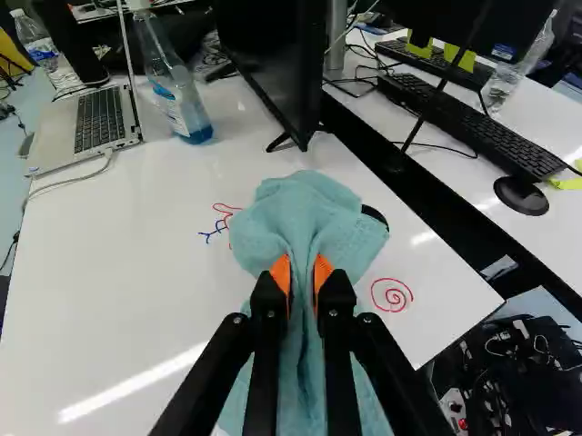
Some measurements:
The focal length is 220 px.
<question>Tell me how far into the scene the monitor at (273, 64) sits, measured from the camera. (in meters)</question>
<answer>0.357 meters</answer>
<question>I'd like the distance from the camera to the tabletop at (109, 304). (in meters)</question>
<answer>0.276 meters</answer>
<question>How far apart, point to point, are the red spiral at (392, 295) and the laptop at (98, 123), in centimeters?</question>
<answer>70.0 centimeters</answer>
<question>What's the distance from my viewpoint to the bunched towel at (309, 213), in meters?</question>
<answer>0.192 meters</answer>
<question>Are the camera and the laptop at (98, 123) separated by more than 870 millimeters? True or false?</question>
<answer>False</answer>
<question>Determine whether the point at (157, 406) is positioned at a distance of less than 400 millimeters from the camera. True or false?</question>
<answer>True</answer>
